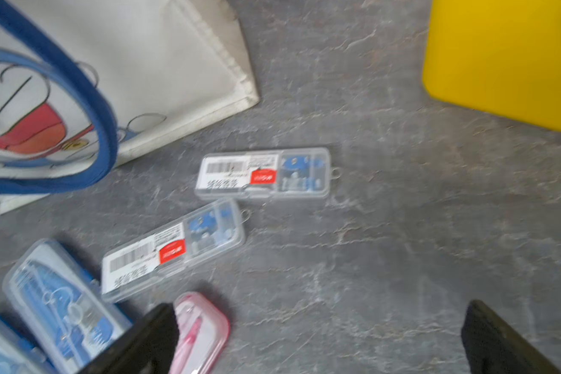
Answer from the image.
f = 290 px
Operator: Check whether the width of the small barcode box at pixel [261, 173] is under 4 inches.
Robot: Yes.
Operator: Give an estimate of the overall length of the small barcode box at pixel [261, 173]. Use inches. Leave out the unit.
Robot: 4.9
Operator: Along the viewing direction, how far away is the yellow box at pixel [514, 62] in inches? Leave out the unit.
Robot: 7.6
